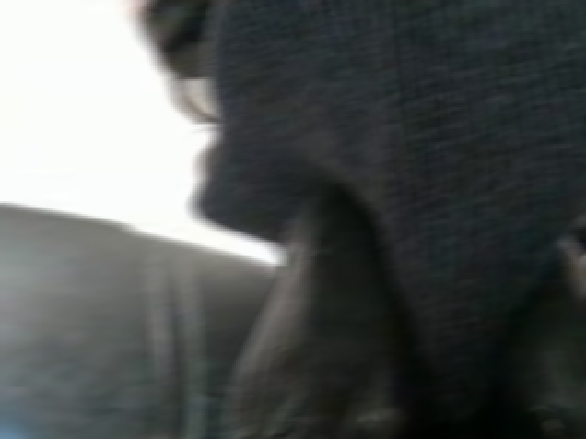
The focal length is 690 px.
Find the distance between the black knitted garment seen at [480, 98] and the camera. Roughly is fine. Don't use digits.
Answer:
Six centimetres
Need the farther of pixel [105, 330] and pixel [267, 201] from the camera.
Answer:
Pixel [105, 330]
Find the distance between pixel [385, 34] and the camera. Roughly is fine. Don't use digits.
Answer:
Six centimetres
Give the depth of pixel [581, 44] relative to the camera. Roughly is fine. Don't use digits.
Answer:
Six centimetres
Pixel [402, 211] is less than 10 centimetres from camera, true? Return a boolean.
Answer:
True
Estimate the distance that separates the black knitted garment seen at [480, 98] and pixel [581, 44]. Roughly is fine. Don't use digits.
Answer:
One centimetre
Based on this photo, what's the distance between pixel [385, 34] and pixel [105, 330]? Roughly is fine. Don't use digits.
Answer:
Fifteen centimetres
